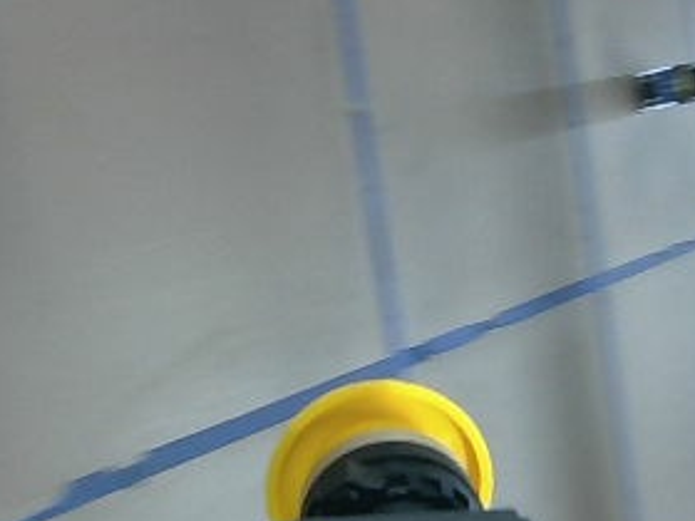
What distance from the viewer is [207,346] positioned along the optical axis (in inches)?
21.84

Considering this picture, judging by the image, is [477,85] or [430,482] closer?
[430,482]

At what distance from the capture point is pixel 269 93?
0.615 meters

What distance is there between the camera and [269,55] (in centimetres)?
61.8

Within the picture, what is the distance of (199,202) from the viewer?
559 mm

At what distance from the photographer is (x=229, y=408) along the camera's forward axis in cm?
56.3

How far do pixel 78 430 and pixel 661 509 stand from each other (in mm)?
556

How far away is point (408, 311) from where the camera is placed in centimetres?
68.8

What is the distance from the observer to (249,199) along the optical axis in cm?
59.3

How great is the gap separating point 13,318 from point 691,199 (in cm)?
76.4

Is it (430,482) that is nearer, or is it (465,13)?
(430,482)

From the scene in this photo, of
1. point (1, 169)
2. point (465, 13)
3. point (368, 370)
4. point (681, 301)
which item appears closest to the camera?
point (1, 169)

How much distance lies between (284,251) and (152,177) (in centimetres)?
10.3

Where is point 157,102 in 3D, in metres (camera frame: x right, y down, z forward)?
(-0.090, -0.075, 0.542)

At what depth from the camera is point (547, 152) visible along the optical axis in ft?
2.850

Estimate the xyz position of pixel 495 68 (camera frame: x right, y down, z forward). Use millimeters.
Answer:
(106, -138, 819)

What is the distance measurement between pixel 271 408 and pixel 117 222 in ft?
0.440

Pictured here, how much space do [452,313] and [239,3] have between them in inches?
9.63

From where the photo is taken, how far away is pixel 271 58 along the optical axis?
2.026 ft

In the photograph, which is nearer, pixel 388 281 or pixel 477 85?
pixel 388 281

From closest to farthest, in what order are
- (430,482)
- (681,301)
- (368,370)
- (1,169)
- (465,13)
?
(430,482)
(1,169)
(368,370)
(465,13)
(681,301)

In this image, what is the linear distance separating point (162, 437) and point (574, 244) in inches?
16.86

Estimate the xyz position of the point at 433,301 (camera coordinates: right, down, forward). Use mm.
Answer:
(53, 25, 713)
